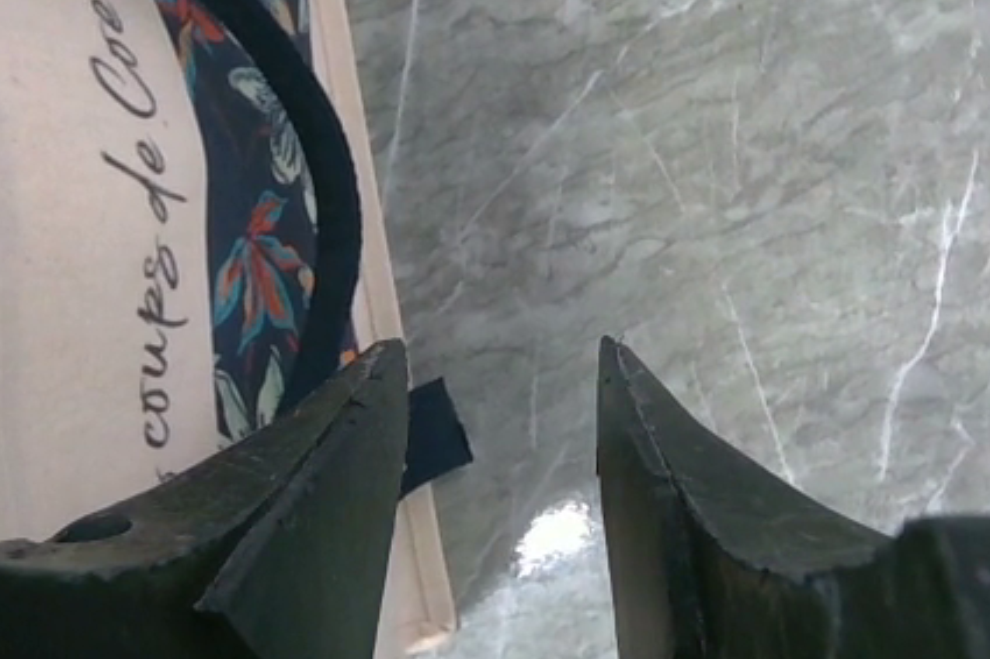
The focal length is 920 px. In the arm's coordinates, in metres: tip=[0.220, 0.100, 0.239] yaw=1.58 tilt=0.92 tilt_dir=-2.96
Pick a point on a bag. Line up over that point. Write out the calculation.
Bag: at (105, 143)
Spot straight below the gripper: (647, 310)
Offset right in the picture ≈ -0.095 m
Offset up in the picture ≈ 0.043 m
Picture right, in the arm's axes = (cos(yaw), sin(yaw)) = (cos(1.58), sin(1.58)) = (-0.009, 1.000)
Picture up, in the arm's axes = (-sin(yaw), cos(yaw)) = (-1.000, -0.009)
Move = offset right × picture right + offset up × picture up = -0.095 × (-0.009, 1.000) + 0.043 × (-1.000, -0.009) = (-0.042, -0.095) m
Target = tip + move = (0.220, 0.100) + (-0.042, -0.095) = (0.178, 0.005) m
Distance to move = √((-0.042)² + (-0.095)²) = 0.104 m
Lined up before moving (within 0.02 m)? 0.104 ≥ 0.02, so no
